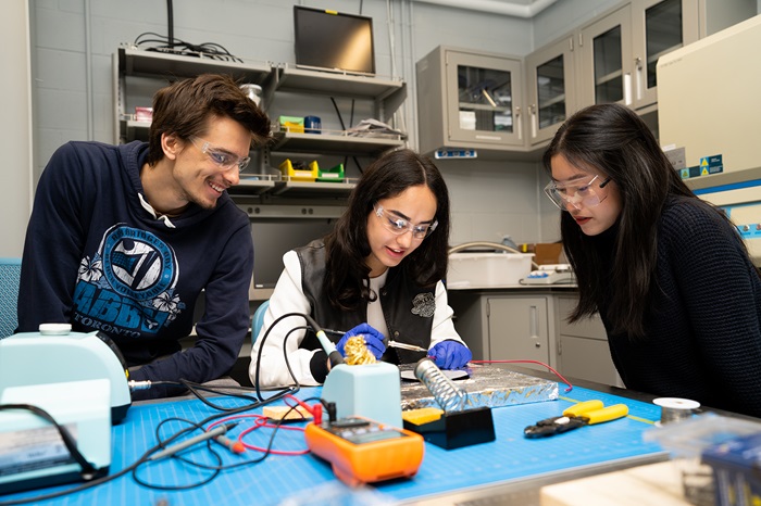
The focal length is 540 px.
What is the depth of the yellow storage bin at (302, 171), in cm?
292.8
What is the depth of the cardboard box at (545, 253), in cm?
339.6
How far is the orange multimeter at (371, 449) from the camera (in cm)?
56.9
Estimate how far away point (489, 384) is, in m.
0.92
